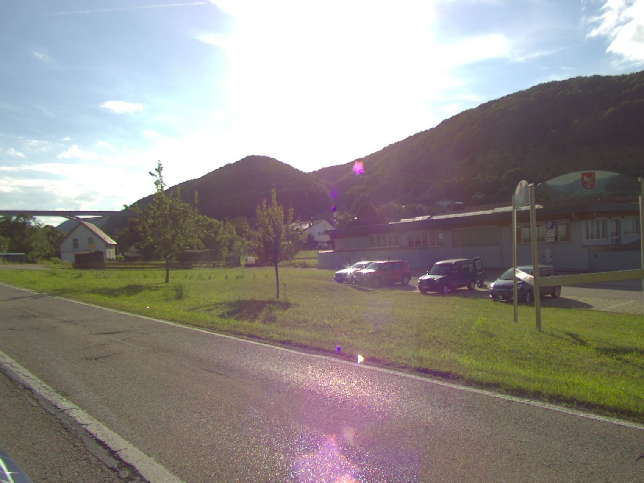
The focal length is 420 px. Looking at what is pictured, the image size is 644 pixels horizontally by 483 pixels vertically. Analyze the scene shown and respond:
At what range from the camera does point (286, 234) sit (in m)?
17.4

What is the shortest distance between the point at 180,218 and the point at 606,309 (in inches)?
842

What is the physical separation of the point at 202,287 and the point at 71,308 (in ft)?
37.3

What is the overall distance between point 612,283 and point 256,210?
22.0 metres

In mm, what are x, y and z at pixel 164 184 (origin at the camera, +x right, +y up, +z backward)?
(-9609, 3343, -26024)

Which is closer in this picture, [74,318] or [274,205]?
[74,318]

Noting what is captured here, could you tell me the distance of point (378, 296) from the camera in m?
23.0

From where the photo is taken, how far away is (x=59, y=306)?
12.0m

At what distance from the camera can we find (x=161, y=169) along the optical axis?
2610cm

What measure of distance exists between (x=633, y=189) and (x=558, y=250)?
85.8 ft

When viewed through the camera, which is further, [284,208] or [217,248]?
[217,248]

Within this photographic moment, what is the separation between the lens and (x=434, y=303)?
19.0 meters

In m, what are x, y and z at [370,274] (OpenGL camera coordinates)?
(3.15, -2.06, -27.22)

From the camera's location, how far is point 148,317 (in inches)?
380

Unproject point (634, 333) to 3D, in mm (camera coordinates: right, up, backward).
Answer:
(7500, -2144, -9950)

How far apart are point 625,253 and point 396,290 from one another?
17.0 metres

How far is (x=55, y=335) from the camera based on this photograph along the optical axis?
7.62 metres

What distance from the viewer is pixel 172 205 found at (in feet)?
82.5

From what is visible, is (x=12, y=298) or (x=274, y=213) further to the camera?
(x=274, y=213)

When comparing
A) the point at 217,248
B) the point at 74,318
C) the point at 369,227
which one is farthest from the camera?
the point at 217,248

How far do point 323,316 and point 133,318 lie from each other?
4535 millimetres

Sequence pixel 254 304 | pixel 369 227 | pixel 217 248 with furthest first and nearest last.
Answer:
1. pixel 217 248
2. pixel 369 227
3. pixel 254 304

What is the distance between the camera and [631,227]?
142 ft
